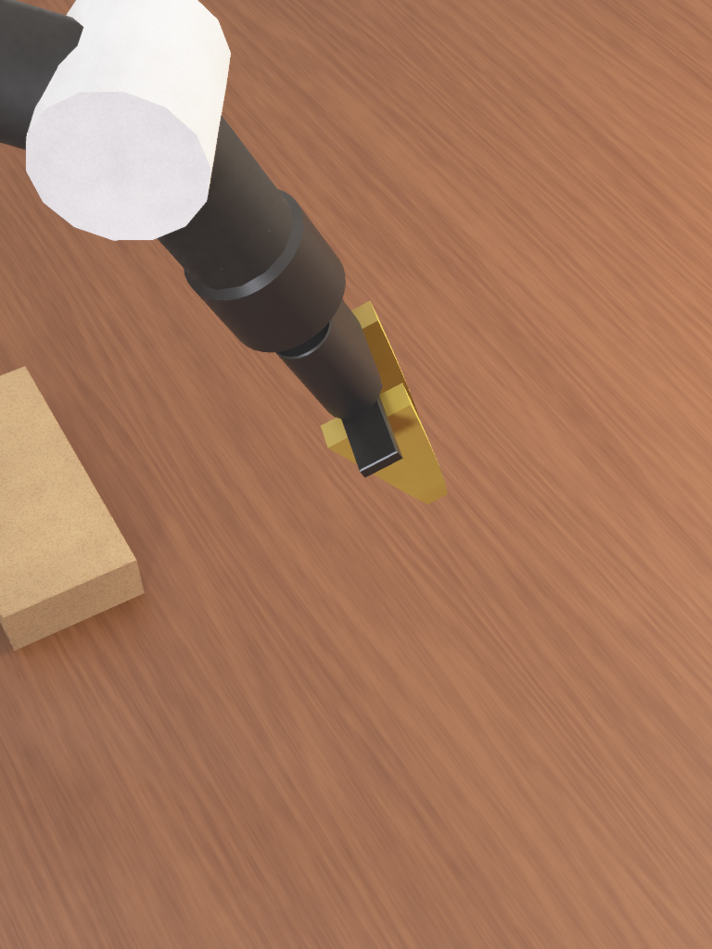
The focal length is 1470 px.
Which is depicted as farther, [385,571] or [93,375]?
[93,375]

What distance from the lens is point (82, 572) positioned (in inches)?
35.75

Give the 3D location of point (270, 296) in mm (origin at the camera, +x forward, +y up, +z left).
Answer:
(507, 62, 30)

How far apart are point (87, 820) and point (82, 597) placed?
143mm

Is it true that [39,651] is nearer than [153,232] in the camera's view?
No

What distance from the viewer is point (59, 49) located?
0.438 meters

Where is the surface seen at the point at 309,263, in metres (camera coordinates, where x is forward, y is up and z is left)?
(0.511, 0.073, 0.016)

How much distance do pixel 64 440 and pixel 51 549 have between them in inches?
3.61

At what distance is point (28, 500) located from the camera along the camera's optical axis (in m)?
0.947

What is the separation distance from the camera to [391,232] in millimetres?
1166

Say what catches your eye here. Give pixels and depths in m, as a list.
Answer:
- box [52,525]: 0.933 m

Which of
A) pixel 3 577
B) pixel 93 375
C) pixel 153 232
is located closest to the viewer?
pixel 153 232

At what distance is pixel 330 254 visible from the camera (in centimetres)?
52.7

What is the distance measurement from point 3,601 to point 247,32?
681 mm

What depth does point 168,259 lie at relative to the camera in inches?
45.38

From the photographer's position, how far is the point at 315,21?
53.77 inches

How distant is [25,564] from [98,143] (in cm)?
52.2

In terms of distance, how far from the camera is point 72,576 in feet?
2.972
